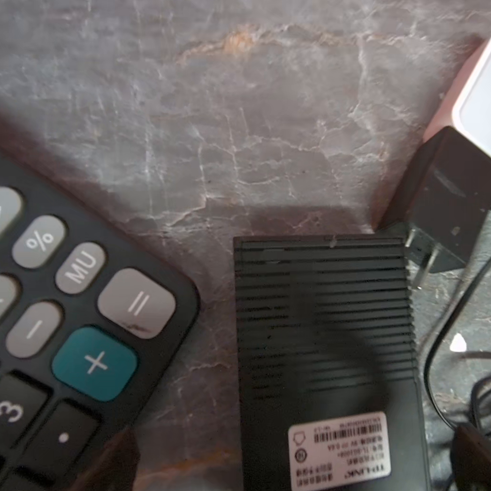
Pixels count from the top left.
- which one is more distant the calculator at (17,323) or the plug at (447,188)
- the plug
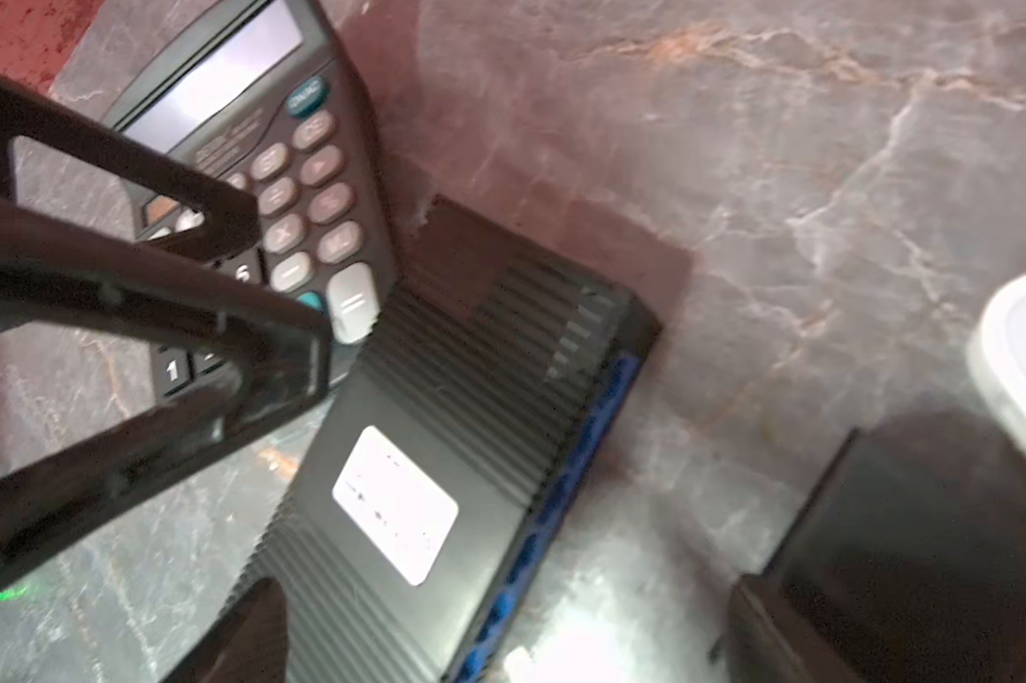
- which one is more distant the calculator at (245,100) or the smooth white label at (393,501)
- the calculator
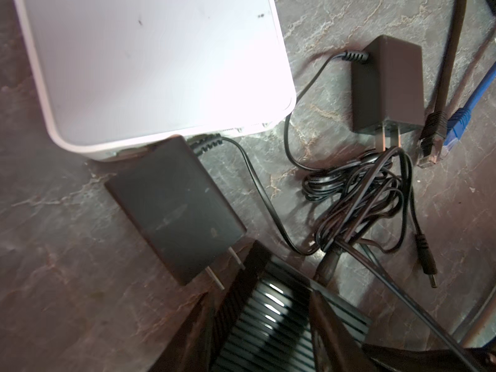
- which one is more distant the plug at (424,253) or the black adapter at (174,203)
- the plug
